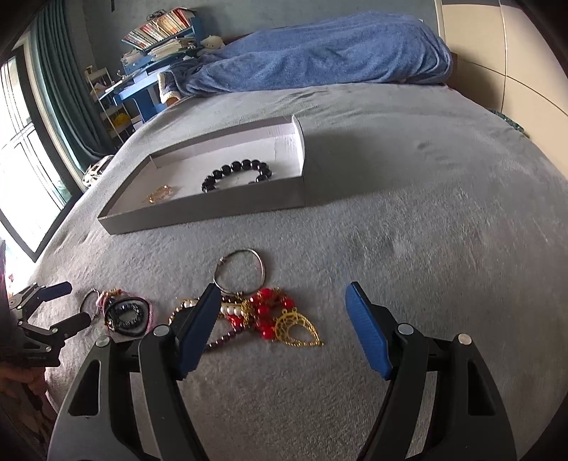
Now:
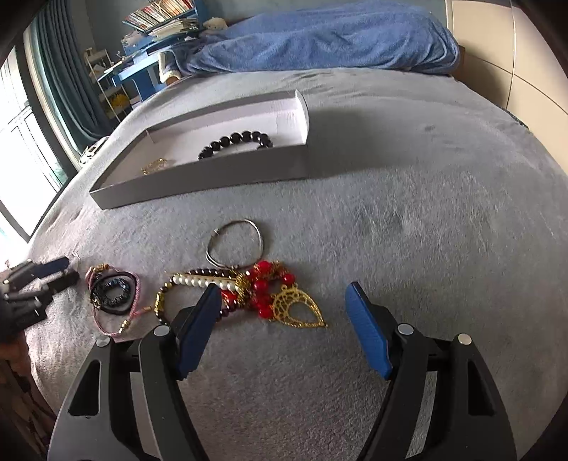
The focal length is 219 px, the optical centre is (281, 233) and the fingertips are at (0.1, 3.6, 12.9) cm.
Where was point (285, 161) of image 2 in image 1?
[283, 192]
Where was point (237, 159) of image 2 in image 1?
[238, 191]
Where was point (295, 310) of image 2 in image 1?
[294, 331]
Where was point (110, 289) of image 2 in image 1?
[124, 312]
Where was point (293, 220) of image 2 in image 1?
[292, 248]
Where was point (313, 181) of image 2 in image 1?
[310, 209]
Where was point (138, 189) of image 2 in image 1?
[145, 217]
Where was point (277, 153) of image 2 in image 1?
[275, 185]
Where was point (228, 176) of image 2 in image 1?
[231, 207]
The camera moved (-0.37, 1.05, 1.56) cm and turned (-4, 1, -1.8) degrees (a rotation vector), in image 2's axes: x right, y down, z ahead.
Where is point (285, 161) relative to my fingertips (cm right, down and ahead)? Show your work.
Same point in image 1: (283, 192)
Lens distortion: too large to triangulate
Depth ≈ 18.3 cm
Right of the camera ≈ 0.3 cm
Down from the camera ≈ -6.2 cm
From the fingertips = (right, down, depth) − fingertips = (0.3, -6.2, 18.3) − (0.1, 3.6, 12.9) = (0.2, -9.8, 5.4) cm
Between the fingers? no
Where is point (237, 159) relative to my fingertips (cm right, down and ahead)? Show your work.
Same point in image 1: (238, 191)
Lens distortion: too large to triangulate
Depth ≈ 18.0 cm
Right of the camera ≈ -3.8 cm
Down from the camera ≈ -6.4 cm
From the fingertips = (right, down, depth) − fingertips = (-3.8, -6.4, 18.0) − (0.1, 3.6, 12.9) = (-3.9, -10.0, 5.1) cm
Between the fingers? no
